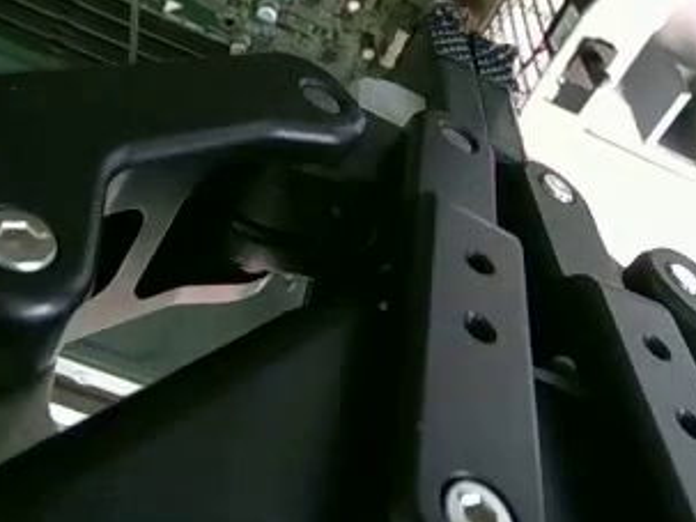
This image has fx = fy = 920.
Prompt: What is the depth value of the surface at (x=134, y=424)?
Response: 7.0 cm

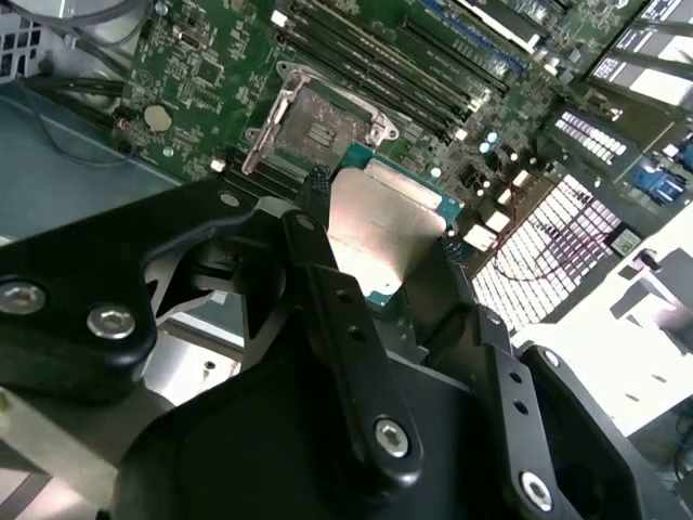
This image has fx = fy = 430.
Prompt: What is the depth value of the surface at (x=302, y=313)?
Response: 8.5 cm

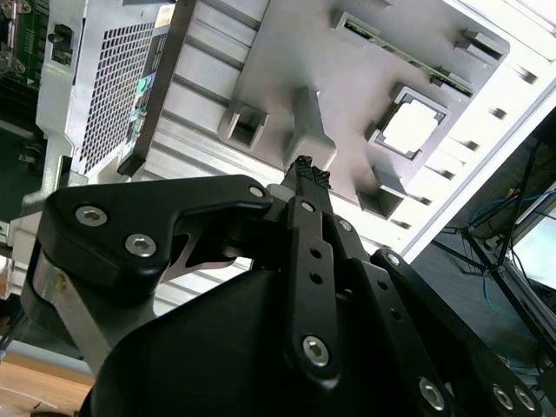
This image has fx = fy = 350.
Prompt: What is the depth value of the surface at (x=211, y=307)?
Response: 7.1 cm

